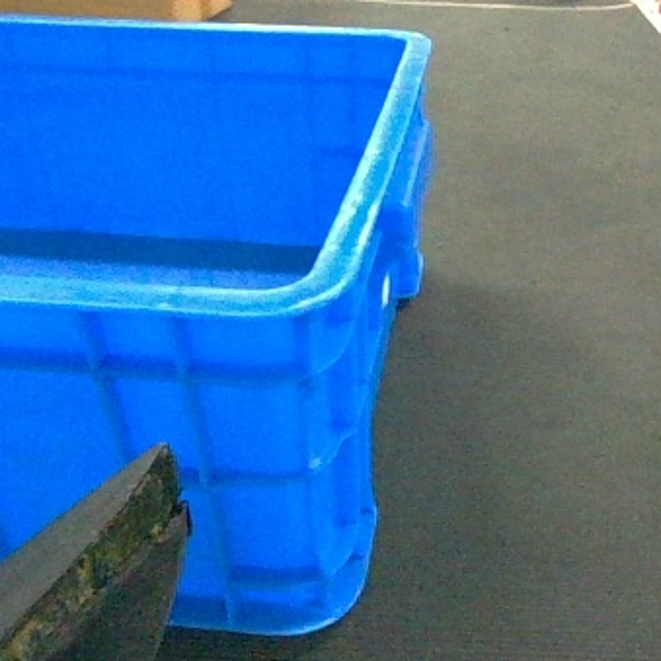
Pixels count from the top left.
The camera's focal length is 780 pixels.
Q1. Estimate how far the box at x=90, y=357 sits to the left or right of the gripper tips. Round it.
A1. 0.12 meters left

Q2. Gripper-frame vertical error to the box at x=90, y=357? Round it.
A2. 0.07 meters down

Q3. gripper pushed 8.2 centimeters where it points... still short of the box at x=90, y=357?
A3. Yep

